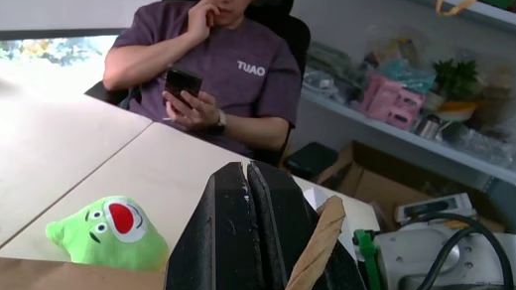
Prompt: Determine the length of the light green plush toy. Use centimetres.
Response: Based on the photo, the length of the light green plush toy is estimated at 10.2 centimeters.

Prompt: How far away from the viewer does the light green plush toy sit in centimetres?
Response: The z-distance from the camera to the light green plush toy is 32.4 centimeters.

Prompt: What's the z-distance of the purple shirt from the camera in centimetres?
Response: The distance from the camera to the purple shirt is 106.8 centimeters.

